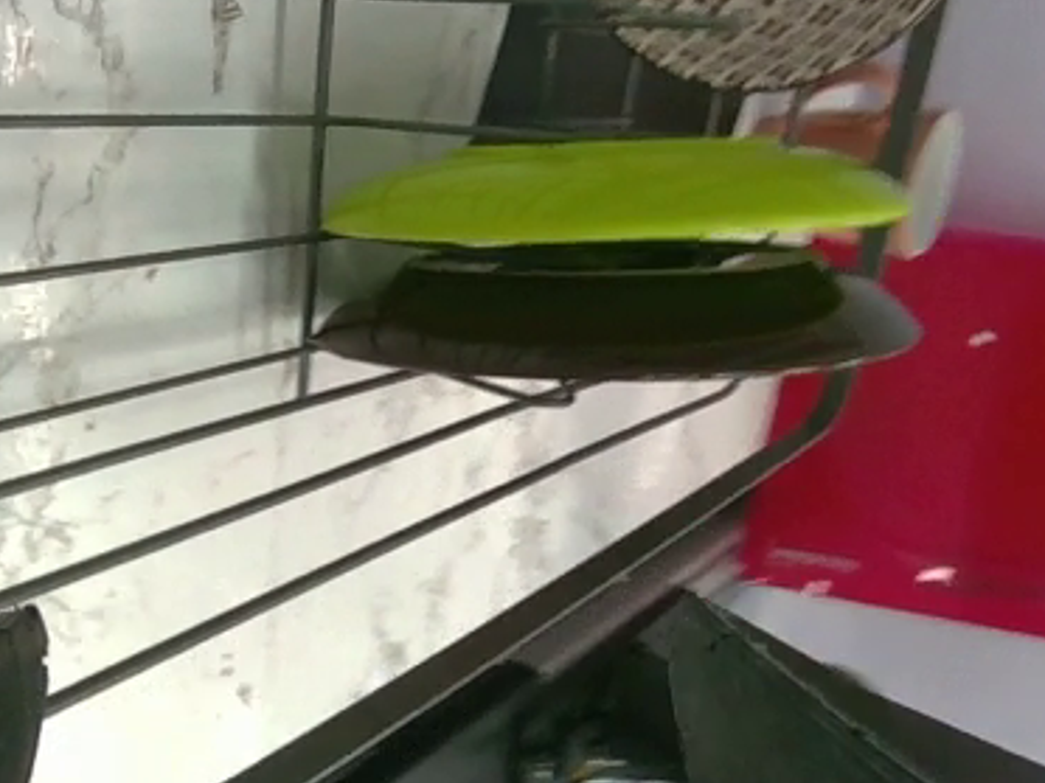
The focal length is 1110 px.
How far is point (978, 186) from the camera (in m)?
0.694
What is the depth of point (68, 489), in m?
0.278
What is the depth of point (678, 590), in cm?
66.8
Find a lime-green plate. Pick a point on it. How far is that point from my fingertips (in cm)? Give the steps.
Where the fingertips would meet: at (355, 627), depth ≈ 14.9 cm
Lime-green plate: at (585, 189), depth ≈ 23.8 cm
Forward = object depth - fingertip depth = 23.8 - 14.9 = 8.9 cm
Right of the fingertips ≈ 4.9 cm
Down from the fingertips ≈ -8.4 cm
Straight-line distance = √(forward² + right² + down²) = √(8.9² + 4.9² + (-8.4)²) = 13.2 cm
